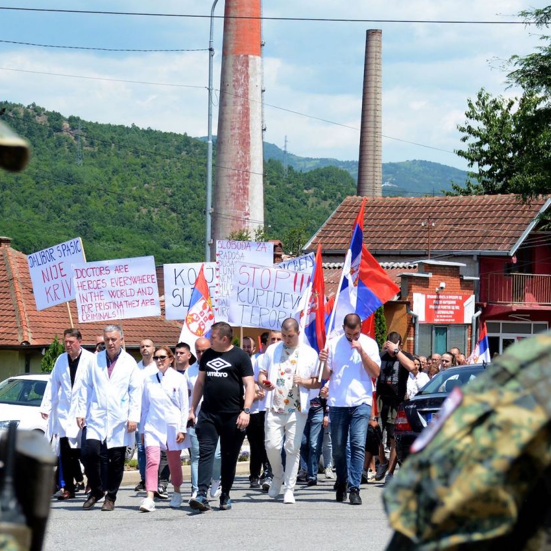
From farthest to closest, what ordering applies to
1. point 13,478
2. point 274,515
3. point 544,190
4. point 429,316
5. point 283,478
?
point 429,316
point 544,190
point 283,478
point 274,515
point 13,478

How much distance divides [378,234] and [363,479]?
37.7m

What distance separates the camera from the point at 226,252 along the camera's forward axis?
20.2m

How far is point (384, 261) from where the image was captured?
5191 cm

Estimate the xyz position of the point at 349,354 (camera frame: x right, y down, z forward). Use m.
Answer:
(0.84, 0.90, 13.42)

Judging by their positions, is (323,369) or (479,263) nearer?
(323,369)

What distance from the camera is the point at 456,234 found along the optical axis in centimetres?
5210

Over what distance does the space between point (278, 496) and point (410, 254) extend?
3800cm

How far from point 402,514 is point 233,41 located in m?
45.8

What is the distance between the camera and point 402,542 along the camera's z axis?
237 cm

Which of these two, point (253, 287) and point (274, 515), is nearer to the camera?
point (274, 515)

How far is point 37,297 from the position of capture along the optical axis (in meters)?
18.4

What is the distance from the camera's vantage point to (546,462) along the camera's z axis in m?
2.25

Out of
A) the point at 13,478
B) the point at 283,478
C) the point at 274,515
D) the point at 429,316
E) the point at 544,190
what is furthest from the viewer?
the point at 429,316

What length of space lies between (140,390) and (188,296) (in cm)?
741

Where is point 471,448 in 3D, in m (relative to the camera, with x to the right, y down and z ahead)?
(0.38, 0.33, 2.29)

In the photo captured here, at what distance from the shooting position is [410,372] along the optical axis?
16.3 meters

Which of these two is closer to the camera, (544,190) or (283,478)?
(283,478)

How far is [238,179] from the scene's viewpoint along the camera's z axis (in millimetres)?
48950

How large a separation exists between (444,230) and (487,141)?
5835 millimetres

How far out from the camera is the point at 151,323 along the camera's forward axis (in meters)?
47.5

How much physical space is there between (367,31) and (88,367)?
48.8m

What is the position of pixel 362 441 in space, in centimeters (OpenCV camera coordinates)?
(97, 185, 1320)
